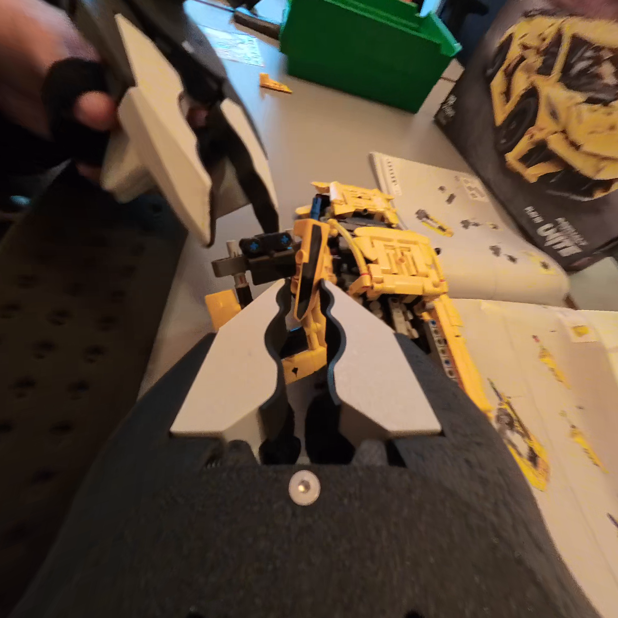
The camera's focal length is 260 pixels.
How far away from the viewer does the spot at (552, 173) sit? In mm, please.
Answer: Somewhere near 356 mm.
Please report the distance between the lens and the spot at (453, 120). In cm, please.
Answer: It's roughly 48.0 cm from the lens.
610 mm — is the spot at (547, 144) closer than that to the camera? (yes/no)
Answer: Yes.
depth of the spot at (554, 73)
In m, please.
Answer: I'd estimate 0.345 m.
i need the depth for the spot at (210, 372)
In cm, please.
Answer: Looks like 7.9 cm.
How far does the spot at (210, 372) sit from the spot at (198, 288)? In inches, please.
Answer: Looks like 6.2 in.
